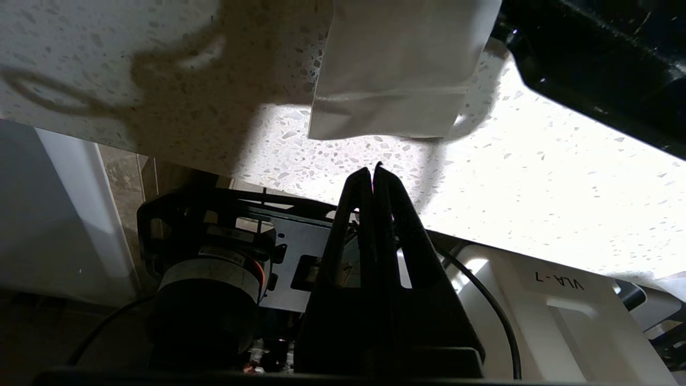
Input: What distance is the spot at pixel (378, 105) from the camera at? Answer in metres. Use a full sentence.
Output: In this image, the depth of the spot at pixel (378, 105) is roughly 0.130 m.
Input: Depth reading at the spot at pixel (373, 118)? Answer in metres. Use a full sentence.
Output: Seen from the camera, the spot at pixel (373, 118) lies at a depth of 0.134 m.
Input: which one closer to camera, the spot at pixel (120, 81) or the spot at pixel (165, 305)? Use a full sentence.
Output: Of the two, the spot at pixel (120, 81) and the spot at pixel (165, 305), the one nearest the camera is the spot at pixel (120, 81).
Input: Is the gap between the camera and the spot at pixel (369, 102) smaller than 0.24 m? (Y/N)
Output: Y.
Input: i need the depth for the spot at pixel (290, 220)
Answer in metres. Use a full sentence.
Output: The estimated depth of the spot at pixel (290, 220) from the camera is 0.315 m.
